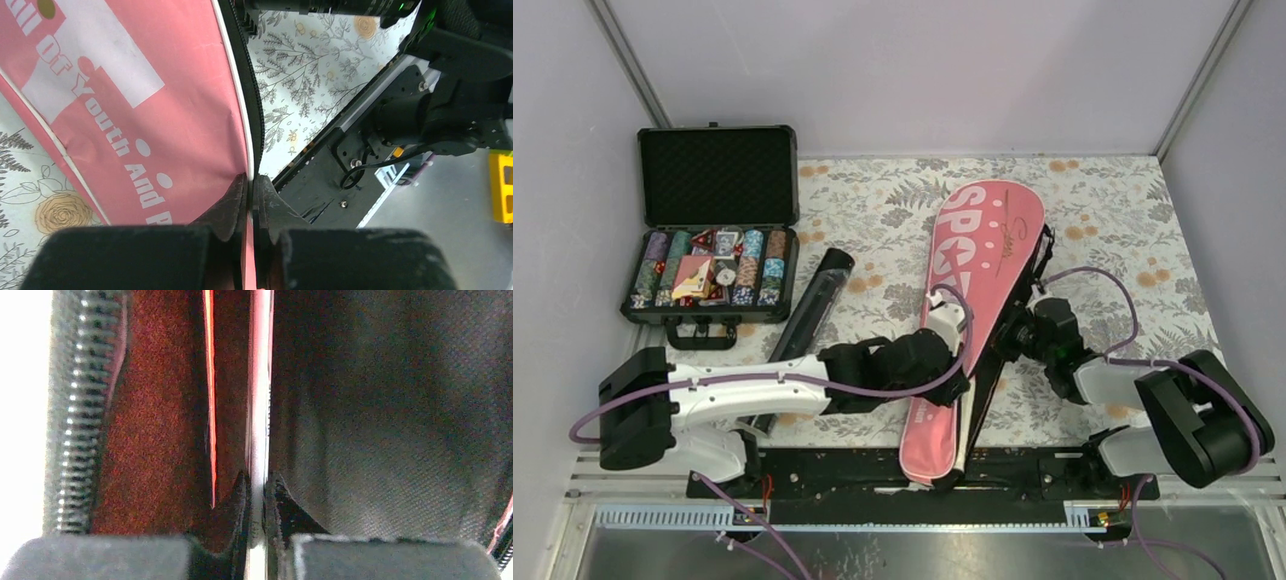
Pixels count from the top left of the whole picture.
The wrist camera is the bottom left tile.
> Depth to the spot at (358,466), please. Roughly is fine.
Looks like 20 centimetres.
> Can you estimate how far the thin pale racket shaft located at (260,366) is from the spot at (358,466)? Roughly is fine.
Just about 12 centimetres.
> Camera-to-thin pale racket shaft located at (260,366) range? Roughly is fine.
Roughly 12 centimetres from the viewpoint.
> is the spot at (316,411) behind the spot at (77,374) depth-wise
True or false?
True.
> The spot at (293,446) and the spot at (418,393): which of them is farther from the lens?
Probably the spot at (293,446).
